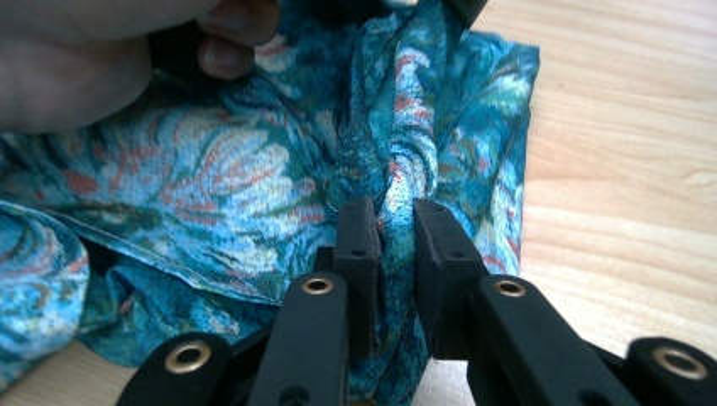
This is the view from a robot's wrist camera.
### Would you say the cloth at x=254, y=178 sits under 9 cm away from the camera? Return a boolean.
False

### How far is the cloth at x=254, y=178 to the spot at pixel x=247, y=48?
Close to 5.4 cm.

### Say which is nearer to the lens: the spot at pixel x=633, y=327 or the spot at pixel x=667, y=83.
The spot at pixel x=633, y=327 is nearer.

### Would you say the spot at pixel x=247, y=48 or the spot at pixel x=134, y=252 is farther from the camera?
the spot at pixel x=247, y=48

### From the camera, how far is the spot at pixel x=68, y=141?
12.2 cm.

